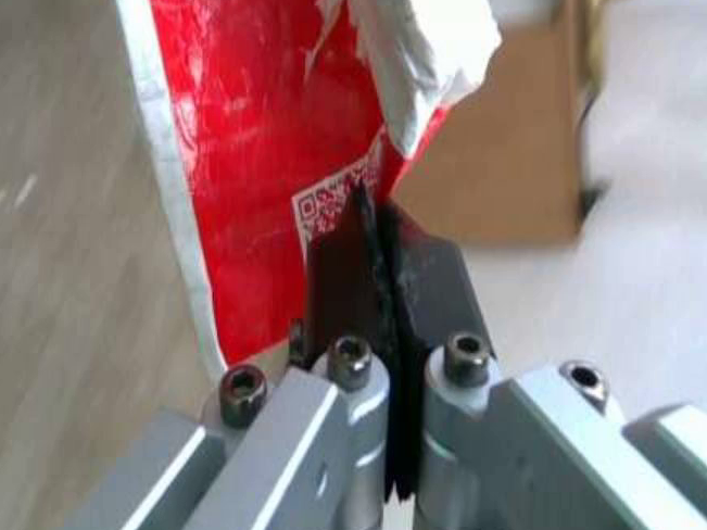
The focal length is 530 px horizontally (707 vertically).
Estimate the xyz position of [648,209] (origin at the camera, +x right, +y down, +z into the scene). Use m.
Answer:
(0.416, -0.060, 0.771)

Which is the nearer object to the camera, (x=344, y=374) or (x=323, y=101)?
(x=344, y=374)

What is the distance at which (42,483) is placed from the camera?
48.5 cm

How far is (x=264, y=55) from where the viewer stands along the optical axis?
142 mm

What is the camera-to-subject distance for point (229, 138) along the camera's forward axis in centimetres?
14.3

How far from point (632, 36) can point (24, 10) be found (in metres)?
0.89

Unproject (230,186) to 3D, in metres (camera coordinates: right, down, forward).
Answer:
(-0.034, -0.016, 0.144)

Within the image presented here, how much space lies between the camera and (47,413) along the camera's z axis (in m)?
0.49

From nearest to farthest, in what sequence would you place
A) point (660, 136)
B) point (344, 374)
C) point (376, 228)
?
point (344, 374)
point (376, 228)
point (660, 136)

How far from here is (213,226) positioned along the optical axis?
0.14m

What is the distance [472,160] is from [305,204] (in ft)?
2.00

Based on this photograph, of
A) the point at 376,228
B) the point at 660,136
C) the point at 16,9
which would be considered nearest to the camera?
the point at 376,228

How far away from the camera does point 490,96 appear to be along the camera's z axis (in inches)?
25.13

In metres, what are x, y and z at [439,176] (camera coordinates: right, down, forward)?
(0.120, -0.095, 0.761)

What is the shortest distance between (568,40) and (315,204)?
50.2 cm

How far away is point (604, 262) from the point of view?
765 millimetres

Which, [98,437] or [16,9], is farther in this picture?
[98,437]

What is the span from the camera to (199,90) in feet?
0.46

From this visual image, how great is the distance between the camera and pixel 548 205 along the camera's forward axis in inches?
29.65

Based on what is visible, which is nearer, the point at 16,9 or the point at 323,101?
the point at 323,101

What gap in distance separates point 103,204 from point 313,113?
468 millimetres

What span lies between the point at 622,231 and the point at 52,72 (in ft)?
2.41

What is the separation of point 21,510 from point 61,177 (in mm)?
230
